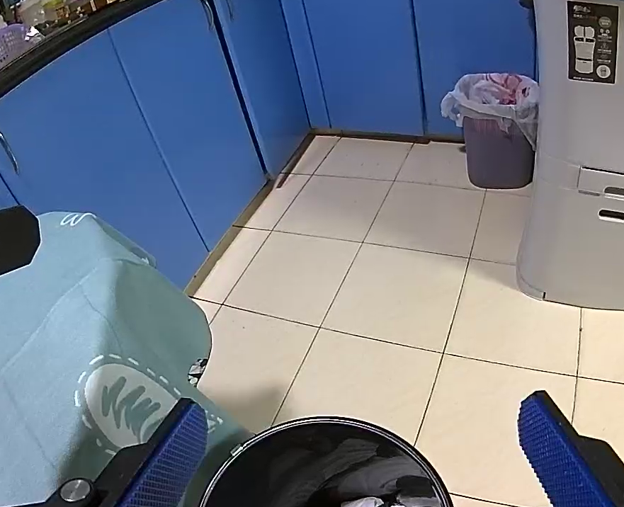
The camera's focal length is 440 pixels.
Depth reading at the spot at (145,173)?
About 99.4 centimeters.
Depth reading at the spot at (579,66)?
About 53.9 centimeters.
Depth reading at the spot at (475,76)?
About 118.0 centimeters.
